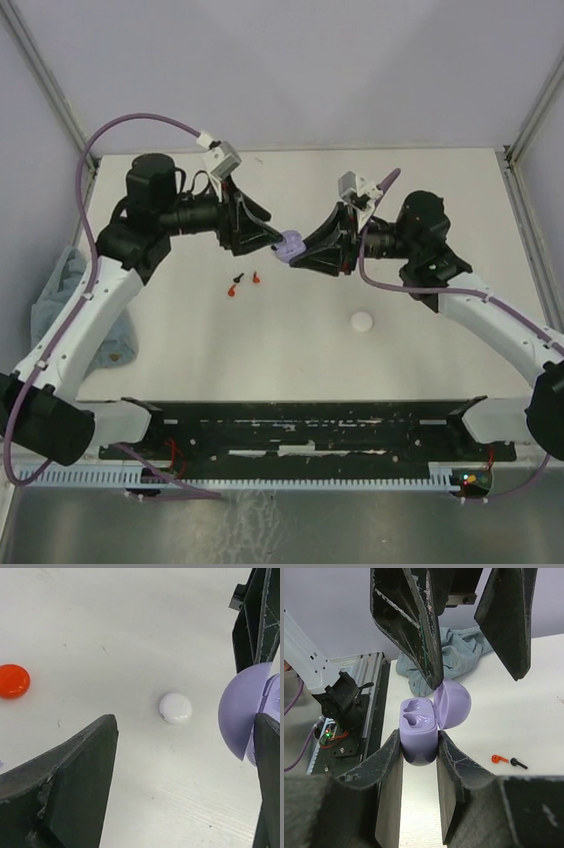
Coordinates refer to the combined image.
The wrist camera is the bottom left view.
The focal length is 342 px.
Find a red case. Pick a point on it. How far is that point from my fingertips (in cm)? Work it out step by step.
Where the fingertips would meet: pixel (182, 718), depth ≈ 14.9 cm
Red case: pixel (9, 681), depth ≈ 44.5 cm
Forward = object depth − fingertip depth = 44.5 − 14.9 = 29.6 cm
Right of the fingertips ≈ -23.3 cm
Down from the fingertips ≈ -1.0 cm
Total distance = √(forward² + right² + down²) = √(29.6² + (-23.3)² + (-1.0)²) = 37.7 cm
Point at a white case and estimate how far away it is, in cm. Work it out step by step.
Location: (175, 708)
Opposite edges: (159, 708), (192, 708)
Apparent size = 192 − 159 = 33 px
Real size ≈ 5.0 cm
Distance from the camera = focal length × real size ÷ apparent size = 342 × 5.0 ÷ 33 = 51.8 cm
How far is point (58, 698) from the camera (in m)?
0.47
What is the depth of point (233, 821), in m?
0.47
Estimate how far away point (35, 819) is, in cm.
6.9
